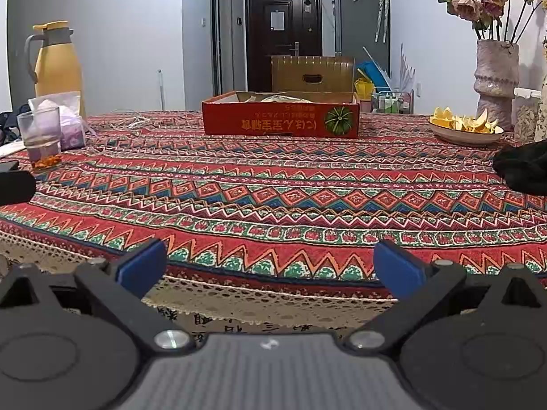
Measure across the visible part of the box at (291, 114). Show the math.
Real span ≈ 31.9 cm
Endpoints: (201, 112), (359, 116)
Apparent span = sqrt((359 - 201)^2 + (116 - 112)^2) = 158 px
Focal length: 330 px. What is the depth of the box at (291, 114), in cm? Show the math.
Distance = focal length * real span / apparent span = 330 * 31.9 / 158 = 66.6 cm
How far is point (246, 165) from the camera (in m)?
0.49
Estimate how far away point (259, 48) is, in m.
4.84
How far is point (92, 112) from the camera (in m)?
3.26
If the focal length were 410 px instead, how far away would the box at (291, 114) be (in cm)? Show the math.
Distance = focal length * real span / apparent span = 410 * 31.9 / 158 = 82.8 cm
